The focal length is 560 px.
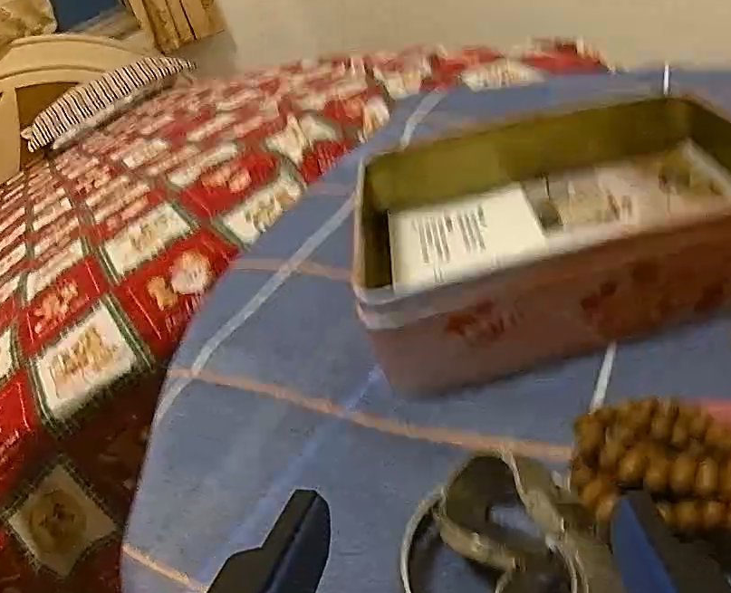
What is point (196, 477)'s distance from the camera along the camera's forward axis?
0.202m

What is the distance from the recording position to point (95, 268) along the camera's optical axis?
1.488 ft

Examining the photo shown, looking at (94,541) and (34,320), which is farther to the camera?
(34,320)

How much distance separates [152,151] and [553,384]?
2.796 ft

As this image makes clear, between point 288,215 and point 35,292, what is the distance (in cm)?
28.6

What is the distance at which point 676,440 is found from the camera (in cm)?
12.0

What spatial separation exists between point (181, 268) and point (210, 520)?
26.3 centimetres

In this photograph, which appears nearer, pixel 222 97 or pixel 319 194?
pixel 319 194

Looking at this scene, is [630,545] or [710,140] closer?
[630,545]

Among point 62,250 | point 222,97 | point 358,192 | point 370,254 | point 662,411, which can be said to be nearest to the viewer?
point 662,411

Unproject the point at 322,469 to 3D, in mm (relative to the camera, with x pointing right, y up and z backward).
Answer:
(-16, -60, -190)

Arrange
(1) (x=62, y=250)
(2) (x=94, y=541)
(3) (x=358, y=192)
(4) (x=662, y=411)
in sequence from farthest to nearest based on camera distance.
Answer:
(1) (x=62, y=250) → (2) (x=94, y=541) → (3) (x=358, y=192) → (4) (x=662, y=411)

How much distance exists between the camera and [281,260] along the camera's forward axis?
33.2cm

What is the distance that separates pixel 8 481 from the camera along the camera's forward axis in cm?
32.5

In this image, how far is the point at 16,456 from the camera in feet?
1.069

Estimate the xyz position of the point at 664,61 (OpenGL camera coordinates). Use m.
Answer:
(0.778, 0.674, -1.270)

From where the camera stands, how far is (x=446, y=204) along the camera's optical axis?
1.090ft

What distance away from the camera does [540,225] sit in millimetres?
285

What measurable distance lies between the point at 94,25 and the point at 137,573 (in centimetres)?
235.3

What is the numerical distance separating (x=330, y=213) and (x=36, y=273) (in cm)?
36.6

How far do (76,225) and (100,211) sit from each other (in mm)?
41

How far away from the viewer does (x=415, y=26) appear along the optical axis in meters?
1.916

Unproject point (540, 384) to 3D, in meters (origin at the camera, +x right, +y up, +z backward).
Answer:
(0.065, -0.032, -0.198)
